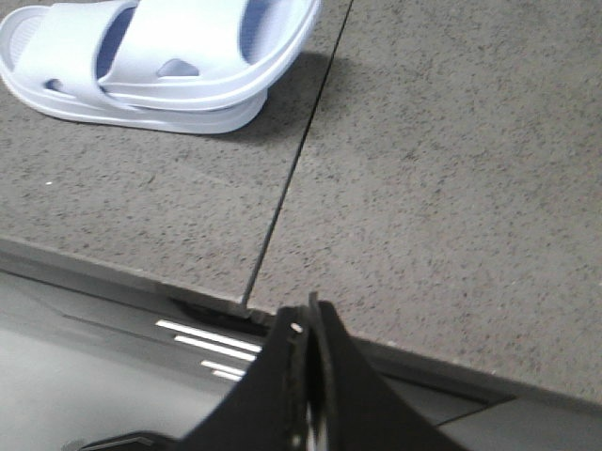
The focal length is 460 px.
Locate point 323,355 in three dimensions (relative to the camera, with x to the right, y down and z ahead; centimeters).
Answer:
(0.5, 2.7, 8.7)

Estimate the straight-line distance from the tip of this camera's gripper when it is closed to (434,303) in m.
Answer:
0.20

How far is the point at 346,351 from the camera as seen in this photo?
89 mm

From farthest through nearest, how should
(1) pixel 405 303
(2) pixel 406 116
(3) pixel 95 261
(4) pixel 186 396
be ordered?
(4) pixel 186 396
(2) pixel 406 116
(3) pixel 95 261
(1) pixel 405 303

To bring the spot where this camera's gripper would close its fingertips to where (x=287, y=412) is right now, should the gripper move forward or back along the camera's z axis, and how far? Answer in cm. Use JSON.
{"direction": "back", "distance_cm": 4.6}

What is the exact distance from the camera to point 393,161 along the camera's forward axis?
0.35 m

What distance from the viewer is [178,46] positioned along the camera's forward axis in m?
0.30

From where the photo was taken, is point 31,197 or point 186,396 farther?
point 186,396

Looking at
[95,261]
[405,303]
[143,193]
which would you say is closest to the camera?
[405,303]

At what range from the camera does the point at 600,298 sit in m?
0.30

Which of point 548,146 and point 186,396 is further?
point 186,396

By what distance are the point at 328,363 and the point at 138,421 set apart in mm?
1131

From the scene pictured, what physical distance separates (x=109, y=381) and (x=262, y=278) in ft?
3.15

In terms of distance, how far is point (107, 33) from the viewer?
0.35 m

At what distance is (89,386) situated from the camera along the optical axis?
110.0 centimetres

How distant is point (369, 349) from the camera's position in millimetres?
299

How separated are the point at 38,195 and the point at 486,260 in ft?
1.08

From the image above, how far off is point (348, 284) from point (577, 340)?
0.14 m

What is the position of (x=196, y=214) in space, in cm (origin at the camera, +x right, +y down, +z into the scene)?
(-7.5, 0.0, 33.9)

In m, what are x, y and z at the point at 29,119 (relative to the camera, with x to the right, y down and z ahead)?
(-0.224, -0.079, 0.390)

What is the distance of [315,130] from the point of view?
0.37 meters

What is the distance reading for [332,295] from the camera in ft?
1.00

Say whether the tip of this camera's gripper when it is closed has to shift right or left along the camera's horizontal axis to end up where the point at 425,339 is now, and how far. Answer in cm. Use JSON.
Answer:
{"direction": "right", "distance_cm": 7.6}

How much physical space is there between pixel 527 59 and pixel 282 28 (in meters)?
0.22

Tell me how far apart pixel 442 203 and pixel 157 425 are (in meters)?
0.96

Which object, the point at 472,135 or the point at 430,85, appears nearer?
the point at 472,135

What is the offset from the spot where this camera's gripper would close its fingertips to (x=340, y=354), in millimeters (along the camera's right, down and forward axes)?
(5, -6, -29)
